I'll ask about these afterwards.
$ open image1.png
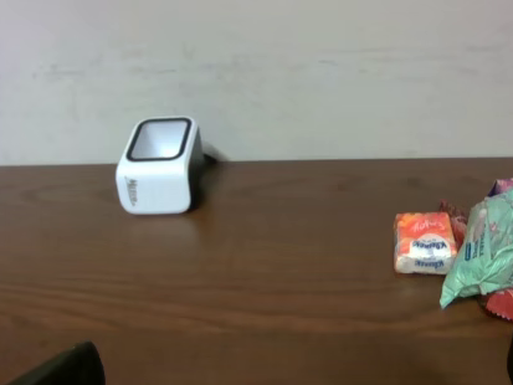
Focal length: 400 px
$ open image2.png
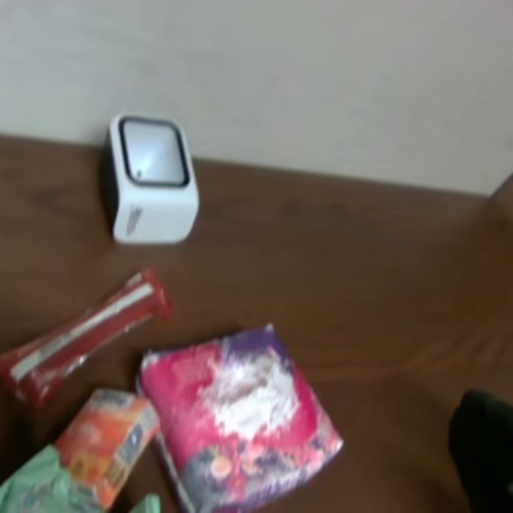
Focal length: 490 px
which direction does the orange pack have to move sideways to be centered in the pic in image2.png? right
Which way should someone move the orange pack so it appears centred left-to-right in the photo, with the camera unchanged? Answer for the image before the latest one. left
